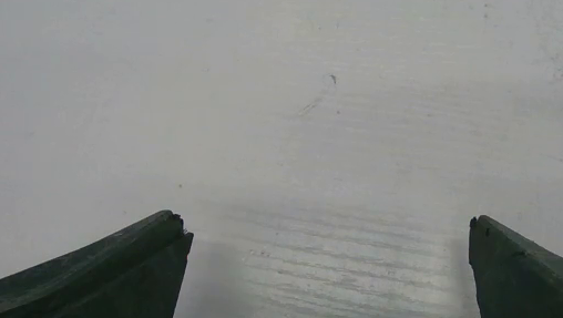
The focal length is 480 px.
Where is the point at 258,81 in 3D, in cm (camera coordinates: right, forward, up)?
(-0.9, 20.4, 3.2)

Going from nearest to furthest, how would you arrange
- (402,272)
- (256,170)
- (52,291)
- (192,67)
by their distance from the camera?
(52,291) < (402,272) < (256,170) < (192,67)

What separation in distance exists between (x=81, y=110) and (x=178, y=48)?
4.9cm

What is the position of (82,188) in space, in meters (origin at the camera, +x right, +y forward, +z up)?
(-0.078, 0.202, -0.012)

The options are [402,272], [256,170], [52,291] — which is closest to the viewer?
[52,291]

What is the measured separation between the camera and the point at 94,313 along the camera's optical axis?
0.10m

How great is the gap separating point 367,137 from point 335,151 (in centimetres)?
1.4

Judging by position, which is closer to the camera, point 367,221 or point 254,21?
point 367,221

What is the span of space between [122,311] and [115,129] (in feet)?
0.37

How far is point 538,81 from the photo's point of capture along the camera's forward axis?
0.592ft

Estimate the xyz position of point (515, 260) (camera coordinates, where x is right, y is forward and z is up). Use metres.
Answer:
(0.052, 0.101, -0.023)

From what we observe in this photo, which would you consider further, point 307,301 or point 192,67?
point 192,67

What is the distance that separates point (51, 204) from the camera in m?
0.20

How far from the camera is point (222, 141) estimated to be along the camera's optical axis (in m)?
0.20

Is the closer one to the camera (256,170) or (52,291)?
(52,291)

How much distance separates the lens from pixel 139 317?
0.393 feet

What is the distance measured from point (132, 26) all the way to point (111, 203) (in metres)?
0.08

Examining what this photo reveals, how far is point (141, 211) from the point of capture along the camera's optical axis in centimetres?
19.4

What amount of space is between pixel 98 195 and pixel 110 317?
102 mm

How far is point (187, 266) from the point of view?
182 millimetres

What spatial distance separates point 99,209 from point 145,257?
82 mm

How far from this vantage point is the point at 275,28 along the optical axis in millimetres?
212

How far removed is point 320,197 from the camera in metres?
0.18
